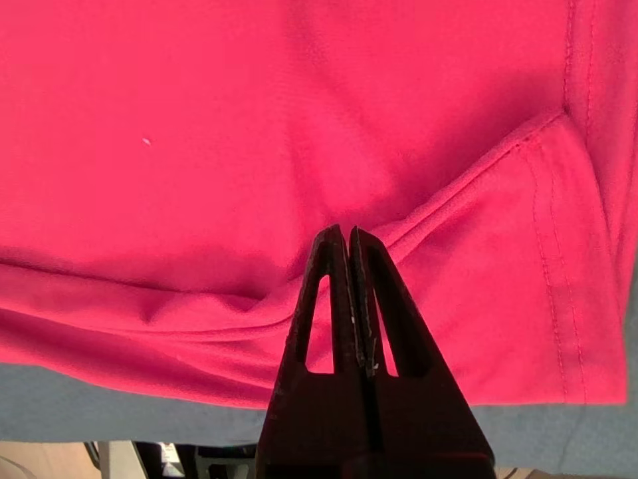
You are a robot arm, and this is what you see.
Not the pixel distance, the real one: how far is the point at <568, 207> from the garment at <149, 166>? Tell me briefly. As the crow flies, the point at <568, 207> to the garment at <149, 166> is 162 mm.
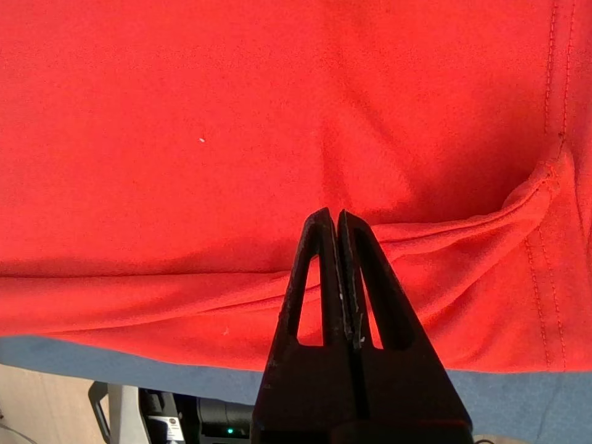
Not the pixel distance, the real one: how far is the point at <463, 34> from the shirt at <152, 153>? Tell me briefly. As the crow flies, the point at <463, 34> to the shirt at <152, 153> is 161 mm.
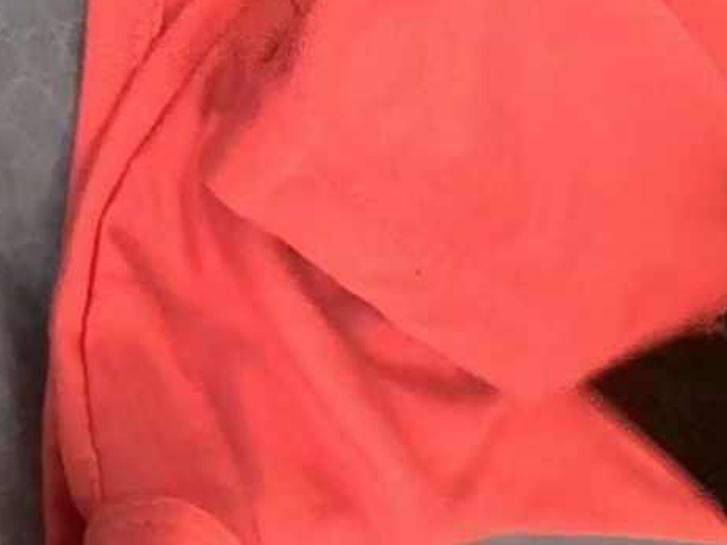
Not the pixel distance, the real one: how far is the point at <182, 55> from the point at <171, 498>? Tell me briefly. As the crow flies, the point at <182, 55> to the point at <171, 498> is 75 mm.
